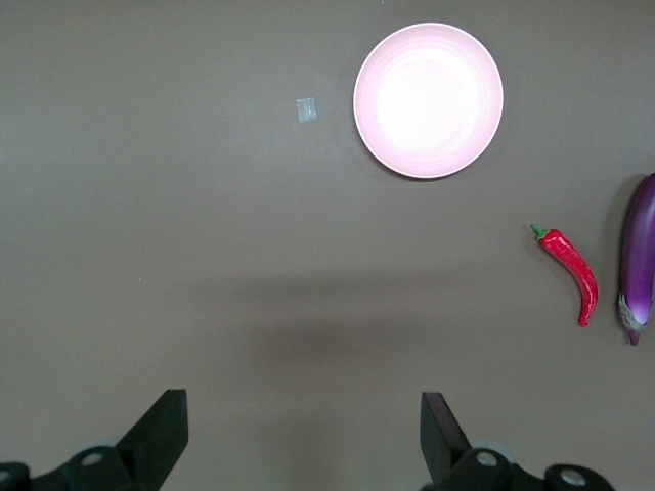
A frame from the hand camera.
Q: Does the pink plate at 428,87 fit in 500 mm of space side to side?
A: yes
